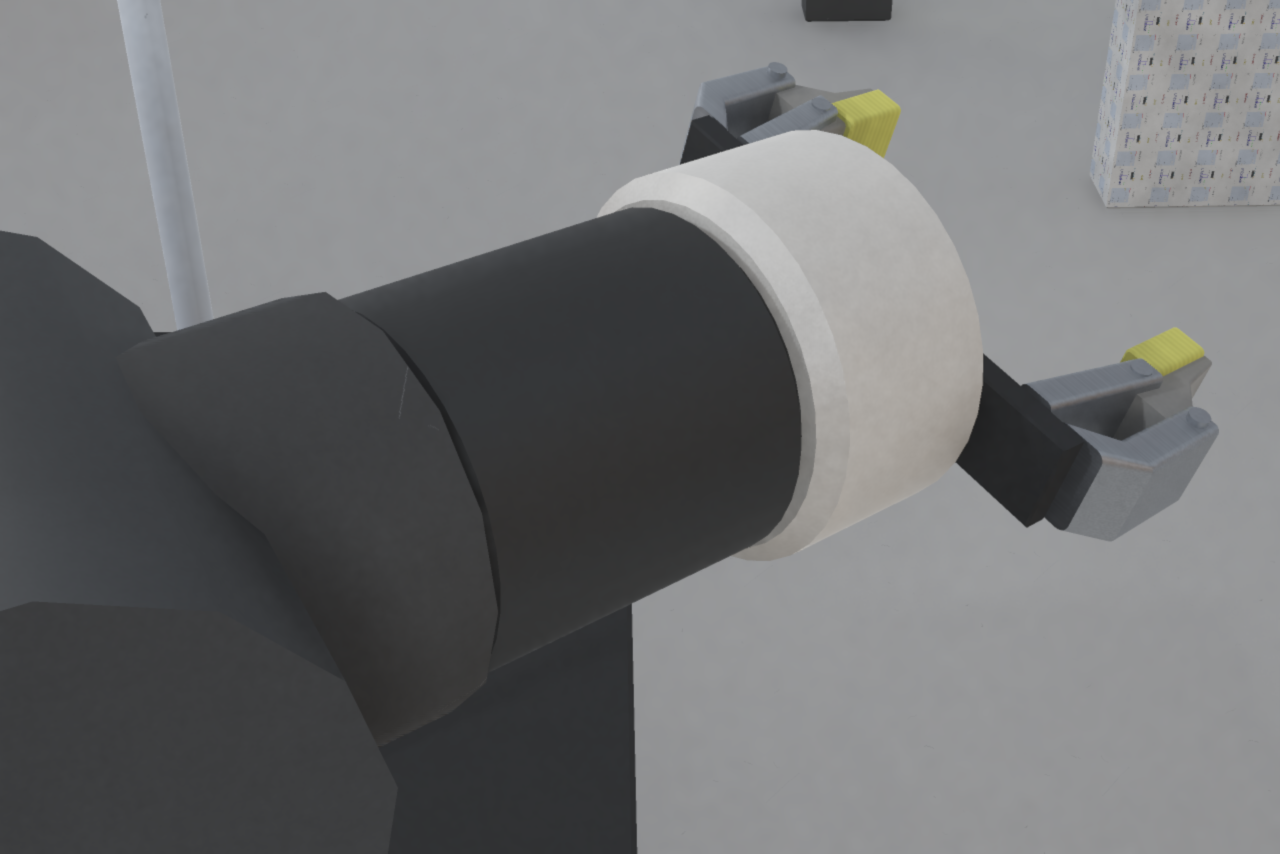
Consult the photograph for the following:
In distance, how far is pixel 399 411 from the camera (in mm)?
260

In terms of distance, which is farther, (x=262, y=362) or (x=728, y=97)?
(x=728, y=97)

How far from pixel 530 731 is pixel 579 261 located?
33.6cm

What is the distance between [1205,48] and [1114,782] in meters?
1.095

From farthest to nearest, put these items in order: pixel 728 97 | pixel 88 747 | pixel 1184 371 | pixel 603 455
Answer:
1. pixel 728 97
2. pixel 1184 371
3. pixel 603 455
4. pixel 88 747

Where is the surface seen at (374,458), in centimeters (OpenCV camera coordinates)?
(-3.9, 0.5, 25.5)

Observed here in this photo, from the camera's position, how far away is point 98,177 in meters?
2.392

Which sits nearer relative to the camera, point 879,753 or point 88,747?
point 88,747

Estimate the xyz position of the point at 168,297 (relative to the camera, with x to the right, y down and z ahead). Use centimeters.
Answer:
(-57.1, -15.7, 211.9)

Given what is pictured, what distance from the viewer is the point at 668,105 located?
257.6cm

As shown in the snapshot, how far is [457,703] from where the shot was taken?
285 millimetres

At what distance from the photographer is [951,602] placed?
1636 mm

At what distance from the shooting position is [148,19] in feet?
1.396

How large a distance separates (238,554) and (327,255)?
201.9cm

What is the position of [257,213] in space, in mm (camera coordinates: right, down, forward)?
(-503, -281, 2300)

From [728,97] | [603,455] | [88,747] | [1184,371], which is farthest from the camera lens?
[728,97]

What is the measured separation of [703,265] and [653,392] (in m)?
0.029

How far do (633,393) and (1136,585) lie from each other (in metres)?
1.457

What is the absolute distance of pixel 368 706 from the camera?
26.1 centimetres

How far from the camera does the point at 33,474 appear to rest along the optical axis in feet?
0.708

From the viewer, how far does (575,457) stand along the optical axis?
0.277 m
